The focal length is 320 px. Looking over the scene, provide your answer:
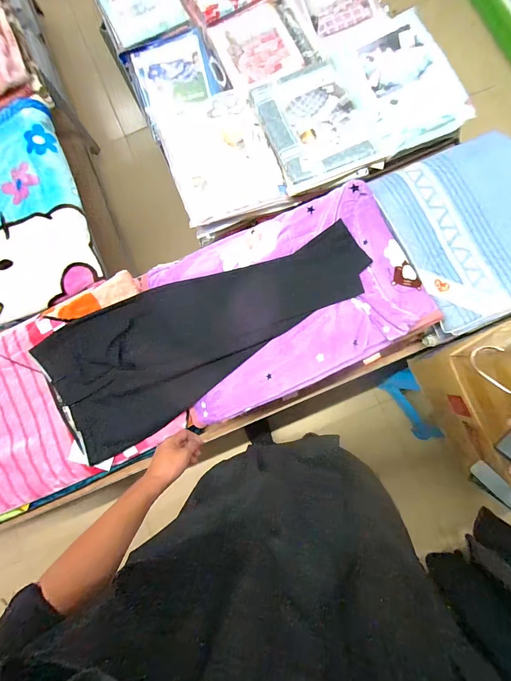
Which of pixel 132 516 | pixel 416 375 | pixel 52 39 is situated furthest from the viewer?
pixel 52 39

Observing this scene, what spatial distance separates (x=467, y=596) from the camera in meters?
1.155

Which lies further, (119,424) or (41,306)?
(41,306)

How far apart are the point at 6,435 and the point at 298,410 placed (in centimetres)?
110.2

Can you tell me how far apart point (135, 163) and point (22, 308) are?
1.006 m

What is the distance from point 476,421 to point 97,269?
120.9 cm

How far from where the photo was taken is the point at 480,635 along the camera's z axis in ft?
3.591

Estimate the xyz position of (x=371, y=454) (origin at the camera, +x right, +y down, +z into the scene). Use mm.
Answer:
(568, 556, 1556)

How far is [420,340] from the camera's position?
0.998 m

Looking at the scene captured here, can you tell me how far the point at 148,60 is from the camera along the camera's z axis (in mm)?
1173

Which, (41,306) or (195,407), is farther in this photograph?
(41,306)

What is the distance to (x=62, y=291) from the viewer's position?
1.053m

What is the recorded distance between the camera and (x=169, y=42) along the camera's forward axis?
1.180 meters

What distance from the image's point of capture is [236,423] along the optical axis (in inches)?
39.80

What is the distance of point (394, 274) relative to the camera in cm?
88.0

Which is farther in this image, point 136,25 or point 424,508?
point 424,508

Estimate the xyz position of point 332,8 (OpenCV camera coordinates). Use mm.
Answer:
(276, -1186, 1136)

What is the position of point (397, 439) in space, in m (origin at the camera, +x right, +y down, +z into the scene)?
(0.679, 0.473, 1.514)

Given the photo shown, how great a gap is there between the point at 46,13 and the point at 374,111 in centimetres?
220.7

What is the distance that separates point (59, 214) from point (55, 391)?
1.965 ft

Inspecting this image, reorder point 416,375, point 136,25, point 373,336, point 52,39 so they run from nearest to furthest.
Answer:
point 373,336
point 416,375
point 136,25
point 52,39

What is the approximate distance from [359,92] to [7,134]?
121.6 cm

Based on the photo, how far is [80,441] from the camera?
0.924 meters
